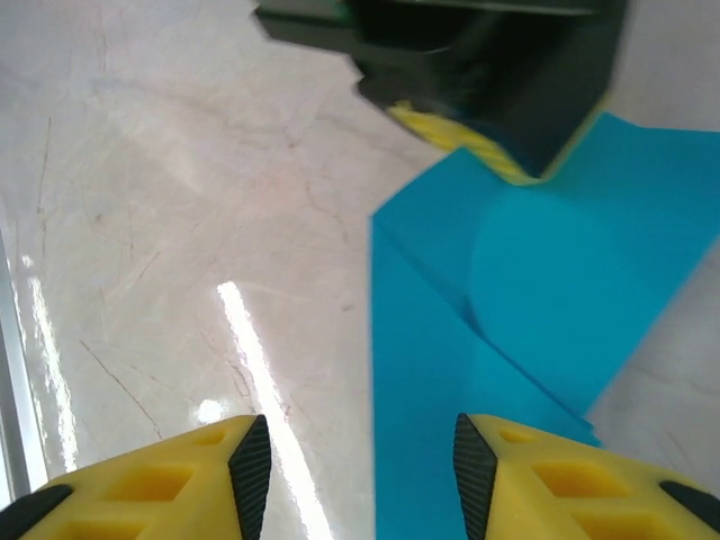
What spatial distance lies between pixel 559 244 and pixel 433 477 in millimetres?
88

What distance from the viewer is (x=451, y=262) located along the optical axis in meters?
0.155

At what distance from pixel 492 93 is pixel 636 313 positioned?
0.091m

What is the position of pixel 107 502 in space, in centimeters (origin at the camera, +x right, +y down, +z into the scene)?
(-3.4, 3.2, 6.0)

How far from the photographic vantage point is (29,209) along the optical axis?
0.220 meters

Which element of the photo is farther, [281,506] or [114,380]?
[114,380]

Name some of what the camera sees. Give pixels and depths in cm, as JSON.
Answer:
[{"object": "marbled tabletop", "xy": [168, 225], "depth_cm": 19.8}]

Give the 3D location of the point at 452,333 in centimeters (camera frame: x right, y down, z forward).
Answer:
(3.4, 2.1, 15.2)

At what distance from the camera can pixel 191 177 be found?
20.1cm

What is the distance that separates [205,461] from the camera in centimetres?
7.0

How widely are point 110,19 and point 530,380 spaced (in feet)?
0.905

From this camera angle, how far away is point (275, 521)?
0.156 meters

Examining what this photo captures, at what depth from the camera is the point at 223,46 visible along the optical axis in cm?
21.6

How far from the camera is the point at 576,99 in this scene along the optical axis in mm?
115

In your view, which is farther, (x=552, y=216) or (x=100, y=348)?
(x=100, y=348)

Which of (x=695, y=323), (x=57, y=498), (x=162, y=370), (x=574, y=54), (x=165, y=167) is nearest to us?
(x=57, y=498)

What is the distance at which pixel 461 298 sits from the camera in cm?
15.3

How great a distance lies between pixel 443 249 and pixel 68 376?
169 mm
